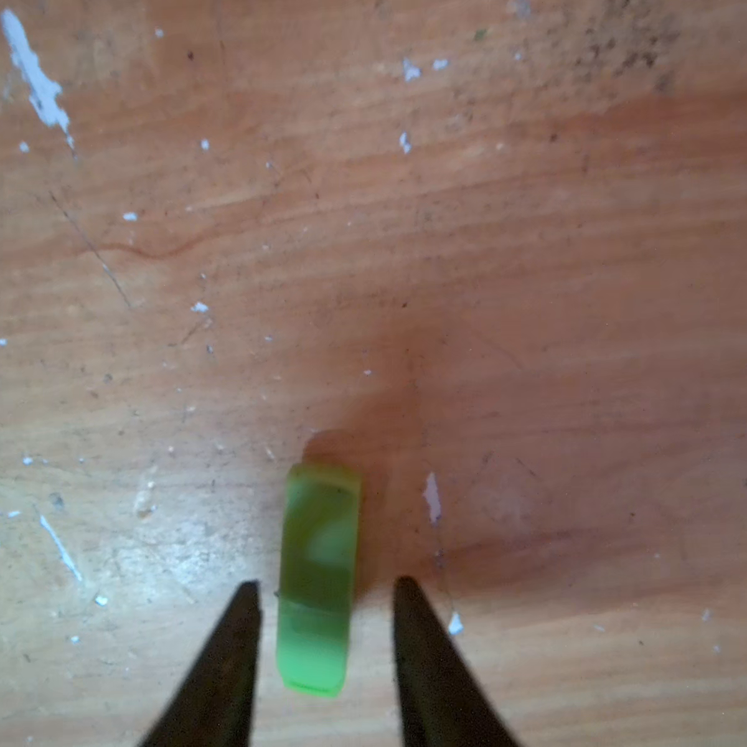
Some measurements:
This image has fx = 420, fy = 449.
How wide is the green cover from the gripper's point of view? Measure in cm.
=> About 1.8 centimetres across.
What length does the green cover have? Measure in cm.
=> About 5.6 centimetres, I think.
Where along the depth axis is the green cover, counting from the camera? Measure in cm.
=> Approximately 10.4 centimetres.
